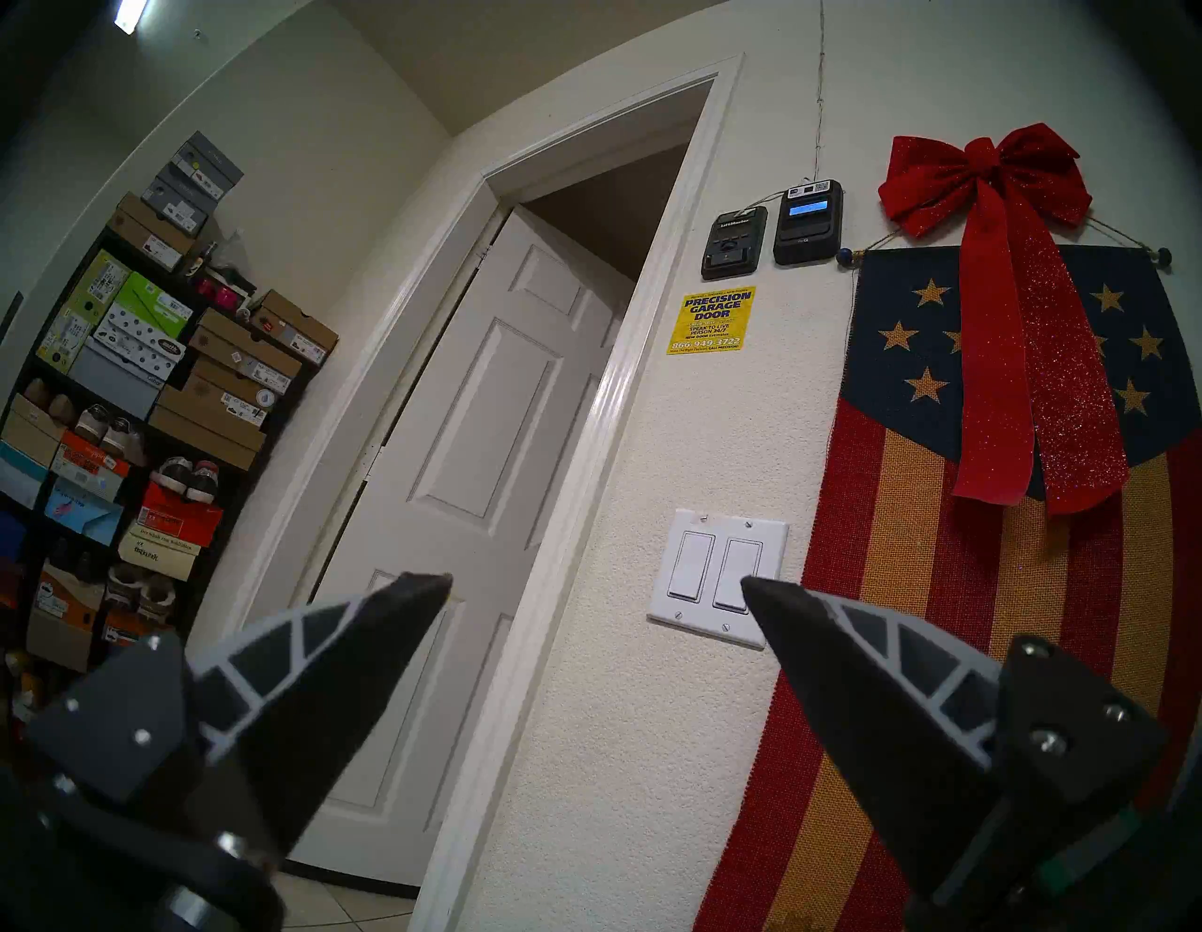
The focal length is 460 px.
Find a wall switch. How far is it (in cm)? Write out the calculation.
Location: (711, 551)
Edges: (705, 632), (731, 516)
Span in pixels = sqrt((731 - 705)**2 + (632 - 516)**2) = 119 px
Physical span ~ 11.0 cm
Distance from the camera = focal length * physical span / span in pixels = 460 * 11.0 / 119 = 42.5 cm
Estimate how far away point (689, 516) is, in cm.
45.8
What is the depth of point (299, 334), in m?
1.272
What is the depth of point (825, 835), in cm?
27.5
